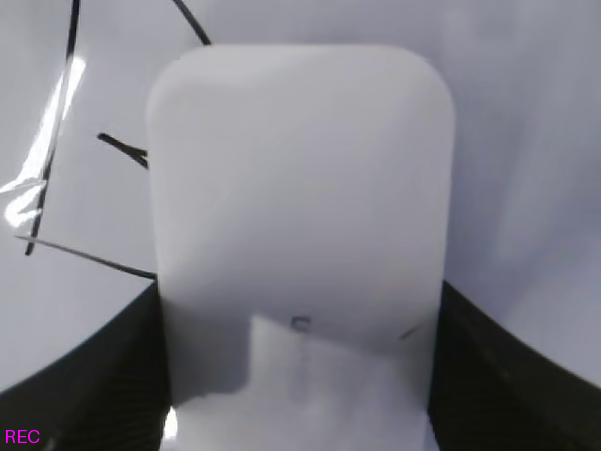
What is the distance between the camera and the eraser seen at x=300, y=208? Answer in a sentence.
The depth is 9.7 centimetres.
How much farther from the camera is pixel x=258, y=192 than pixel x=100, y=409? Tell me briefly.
2.4 centimetres.
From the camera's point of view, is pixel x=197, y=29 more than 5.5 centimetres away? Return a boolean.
True
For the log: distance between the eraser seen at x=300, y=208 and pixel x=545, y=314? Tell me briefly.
Close to 10.5 centimetres.
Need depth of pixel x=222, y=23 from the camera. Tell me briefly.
13.8 centimetres.
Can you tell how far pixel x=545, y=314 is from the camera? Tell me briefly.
15.4 centimetres or so.
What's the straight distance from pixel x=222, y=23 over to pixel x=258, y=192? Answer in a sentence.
I get 6.8 centimetres.
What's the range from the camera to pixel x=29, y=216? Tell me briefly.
Approximately 15.4 centimetres.
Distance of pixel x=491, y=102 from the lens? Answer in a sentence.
It's 14.0 centimetres away.
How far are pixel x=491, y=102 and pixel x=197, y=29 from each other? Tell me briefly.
Around 9.1 centimetres, point to point.
